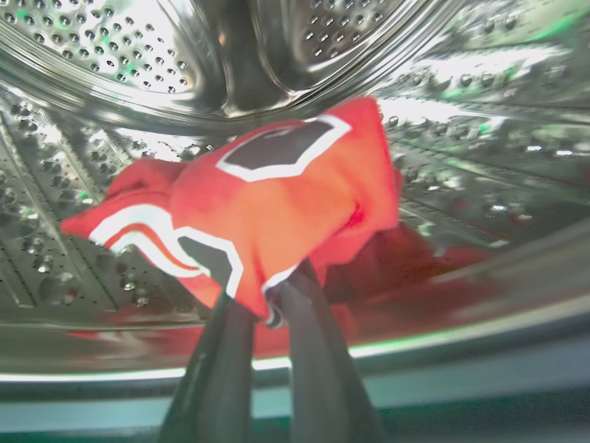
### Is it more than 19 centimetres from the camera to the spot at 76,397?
no

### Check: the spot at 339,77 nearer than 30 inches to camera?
yes

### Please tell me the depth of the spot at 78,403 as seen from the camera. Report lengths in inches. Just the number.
5.1

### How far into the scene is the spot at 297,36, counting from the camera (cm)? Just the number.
30.9

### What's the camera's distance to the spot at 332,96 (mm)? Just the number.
353

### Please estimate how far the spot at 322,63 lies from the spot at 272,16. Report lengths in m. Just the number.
0.076

